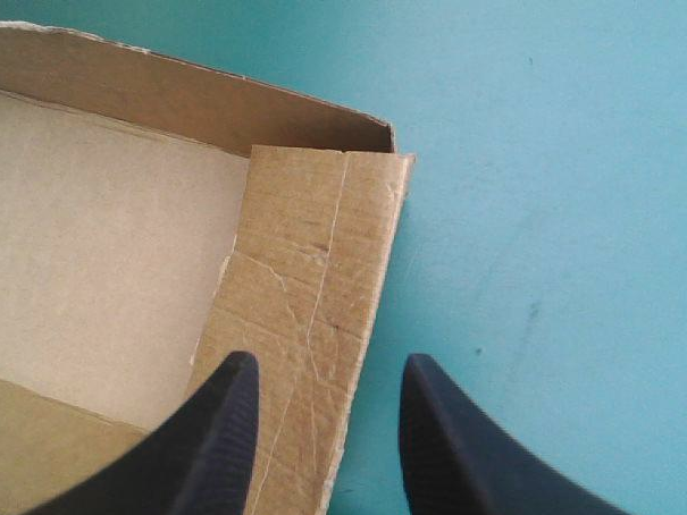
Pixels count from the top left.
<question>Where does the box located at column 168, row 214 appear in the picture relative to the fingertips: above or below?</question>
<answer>Above.</answer>
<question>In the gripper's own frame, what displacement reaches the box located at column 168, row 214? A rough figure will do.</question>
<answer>9 cm to the left / 3 cm down / 22 cm forward.</answer>
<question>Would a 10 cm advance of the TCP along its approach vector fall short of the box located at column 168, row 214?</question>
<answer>yes</answer>
